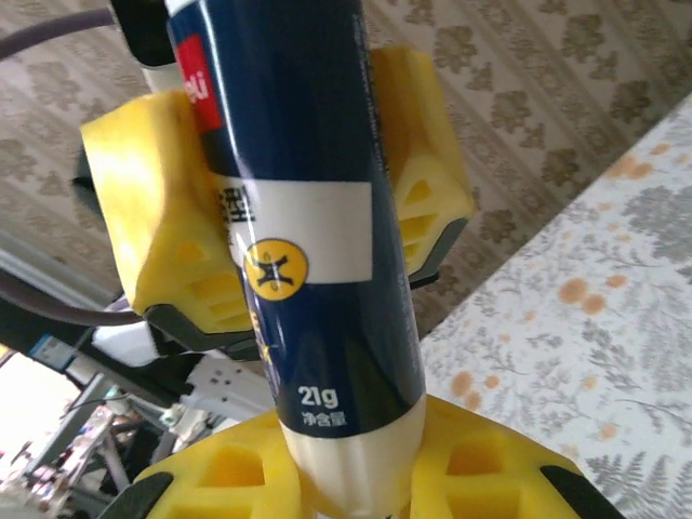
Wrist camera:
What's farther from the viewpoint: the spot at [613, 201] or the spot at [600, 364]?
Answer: spot at [613, 201]
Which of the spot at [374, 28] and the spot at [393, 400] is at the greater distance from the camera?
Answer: spot at [374, 28]
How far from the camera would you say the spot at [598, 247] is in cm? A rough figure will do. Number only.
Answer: 57
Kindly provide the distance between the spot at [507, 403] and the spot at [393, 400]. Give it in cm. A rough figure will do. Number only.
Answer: 54
